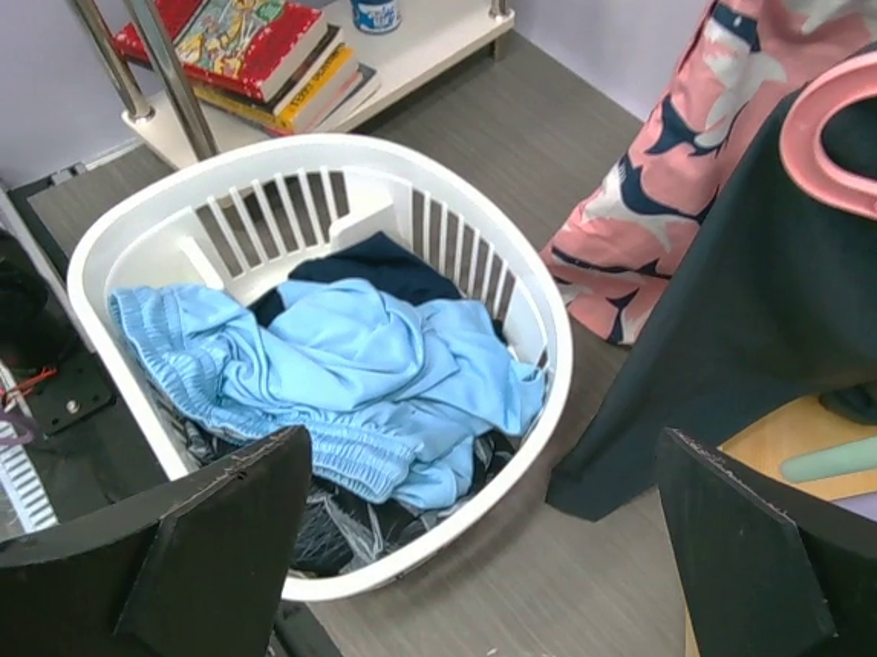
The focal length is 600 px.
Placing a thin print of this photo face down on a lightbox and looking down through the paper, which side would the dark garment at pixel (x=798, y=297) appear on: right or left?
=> left
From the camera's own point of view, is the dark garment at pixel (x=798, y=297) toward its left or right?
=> right
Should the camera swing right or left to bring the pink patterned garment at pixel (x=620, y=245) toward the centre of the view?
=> right
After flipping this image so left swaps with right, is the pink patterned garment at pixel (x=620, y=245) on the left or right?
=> left
